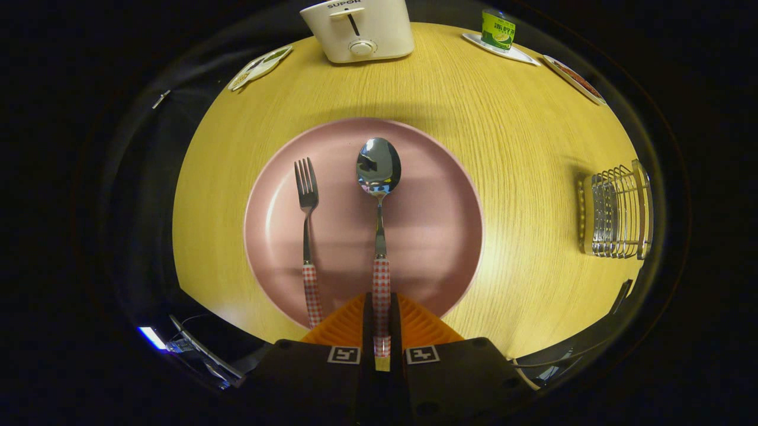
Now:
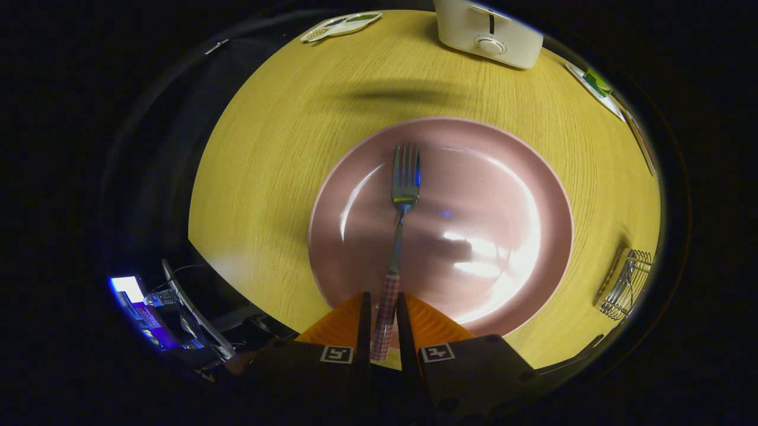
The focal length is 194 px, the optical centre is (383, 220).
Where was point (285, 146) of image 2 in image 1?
[228, 188]
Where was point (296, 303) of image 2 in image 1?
[268, 317]
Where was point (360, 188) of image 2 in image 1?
[277, 203]
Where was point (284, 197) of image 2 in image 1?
[235, 227]
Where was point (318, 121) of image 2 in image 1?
[246, 162]
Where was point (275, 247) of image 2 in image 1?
[239, 270]
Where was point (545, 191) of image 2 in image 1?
[430, 153]
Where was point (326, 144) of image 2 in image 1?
[254, 178]
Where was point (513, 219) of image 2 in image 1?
[408, 189]
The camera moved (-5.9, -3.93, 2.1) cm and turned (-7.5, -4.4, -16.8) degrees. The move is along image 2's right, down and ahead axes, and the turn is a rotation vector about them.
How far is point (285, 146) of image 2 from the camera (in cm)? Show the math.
Same point in image 1: (228, 188)
Lens distortion: too large to triangulate
Depth ≈ 18.2 cm
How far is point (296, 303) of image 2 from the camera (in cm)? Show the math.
Same point in image 1: (268, 317)
Lens distortion: too large to triangulate
Depth ≈ 18.3 cm
